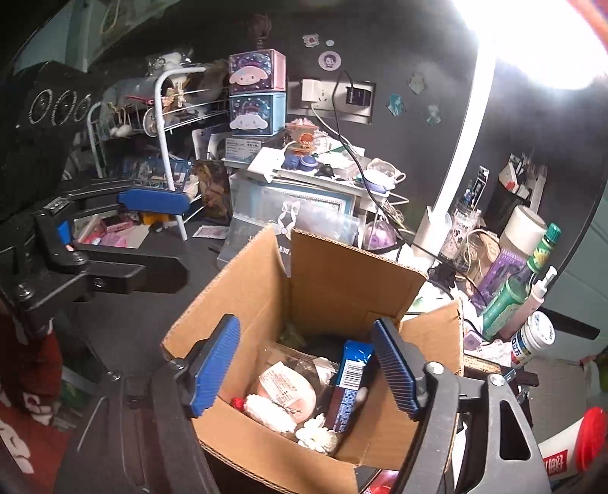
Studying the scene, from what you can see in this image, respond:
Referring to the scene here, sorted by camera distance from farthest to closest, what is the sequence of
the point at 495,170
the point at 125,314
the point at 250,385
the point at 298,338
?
the point at 495,170 > the point at 125,314 > the point at 298,338 > the point at 250,385

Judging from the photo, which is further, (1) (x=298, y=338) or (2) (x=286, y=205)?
(2) (x=286, y=205)

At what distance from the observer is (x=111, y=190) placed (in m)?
0.117

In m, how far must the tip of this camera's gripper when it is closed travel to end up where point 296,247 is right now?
0.109

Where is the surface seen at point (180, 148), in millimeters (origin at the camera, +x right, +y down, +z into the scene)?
(-307, -274, 477)

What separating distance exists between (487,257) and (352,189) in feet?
0.993

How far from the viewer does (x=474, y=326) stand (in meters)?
0.271

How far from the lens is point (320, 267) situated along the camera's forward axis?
231 mm

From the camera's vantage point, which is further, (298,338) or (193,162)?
(193,162)

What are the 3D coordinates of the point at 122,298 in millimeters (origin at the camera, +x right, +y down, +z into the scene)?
(-347, 76, 344)

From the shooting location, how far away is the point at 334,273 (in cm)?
22.7

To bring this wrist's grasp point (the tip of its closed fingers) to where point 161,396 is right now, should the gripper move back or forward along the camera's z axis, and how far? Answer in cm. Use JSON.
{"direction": "back", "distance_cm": 7.1}

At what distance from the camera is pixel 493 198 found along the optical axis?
1.254 feet

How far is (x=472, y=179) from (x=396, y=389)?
0.516 m

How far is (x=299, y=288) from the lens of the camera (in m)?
0.266

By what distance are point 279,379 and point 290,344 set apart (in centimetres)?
7.1

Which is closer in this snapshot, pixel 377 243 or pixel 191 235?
pixel 377 243

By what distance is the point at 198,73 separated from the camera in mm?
333

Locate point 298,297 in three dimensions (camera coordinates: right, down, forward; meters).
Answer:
(-0.006, 0.047, 0.275)

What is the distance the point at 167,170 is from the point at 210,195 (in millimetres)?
139

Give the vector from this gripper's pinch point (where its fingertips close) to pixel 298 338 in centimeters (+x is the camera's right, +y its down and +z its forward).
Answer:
(-0.7, 6.7, 16.0)

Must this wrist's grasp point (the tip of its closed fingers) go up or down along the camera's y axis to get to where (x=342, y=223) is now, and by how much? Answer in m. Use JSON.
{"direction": "up", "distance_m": 0.094}

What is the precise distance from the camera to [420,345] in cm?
17.4

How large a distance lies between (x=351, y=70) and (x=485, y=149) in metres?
0.333

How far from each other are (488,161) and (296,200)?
0.429 meters

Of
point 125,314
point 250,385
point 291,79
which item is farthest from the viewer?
point 291,79

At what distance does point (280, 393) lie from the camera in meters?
0.214
